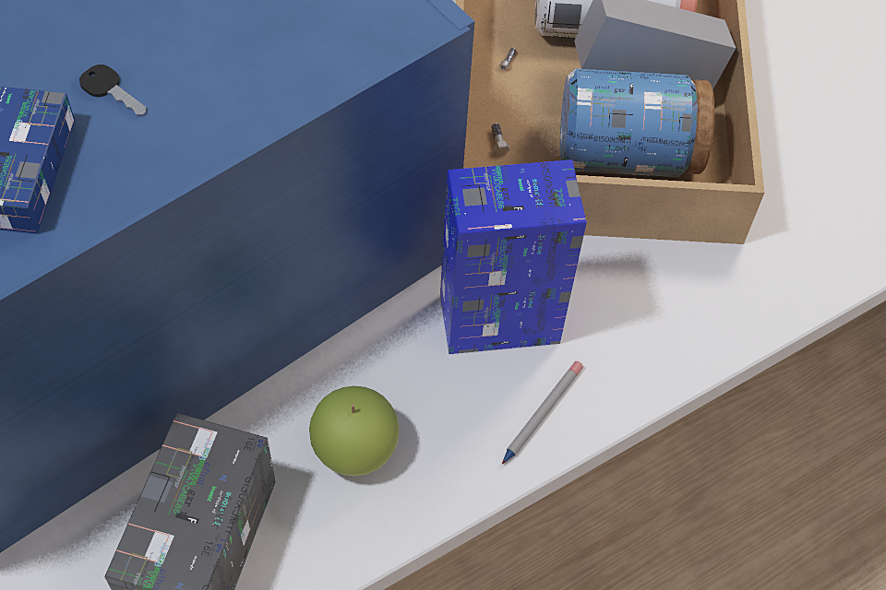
### Need the farther of the surface at (468, 162) and the key at (109, 86) from the camera.
the surface at (468, 162)

### I'd like the distance from the camera to the jar at (636, 123).
1103 mm

### How far does the jar at (636, 123) sit from the key at (109, 86)?
455 mm

### What's the z-distance of the pen at (543, 410) from the camera?
1039 mm

### Let me know the depth of the box at (509, 254).
958 mm

### Depth of the surface at (449, 243) from the viewer?
986 mm

### what is distance of the surface at (556, 552) to the camera
1746 mm

### Now determine: the surface at (495, 84) or the surface at (594, 479), which is farther from the camera?
the surface at (594, 479)

